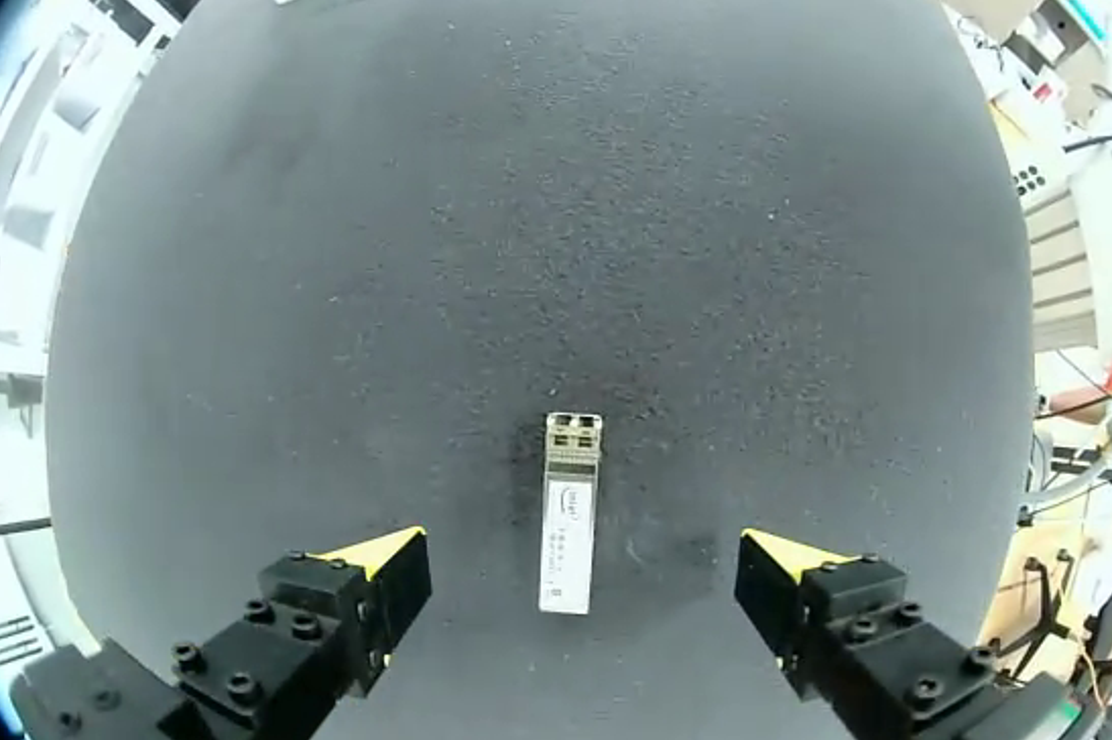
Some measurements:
(1) the depth at the worktop (meters)? Just the number.
Solution: 0.117
(2) Width across the module, please. [meters] Just the number.
Solution: 0.014
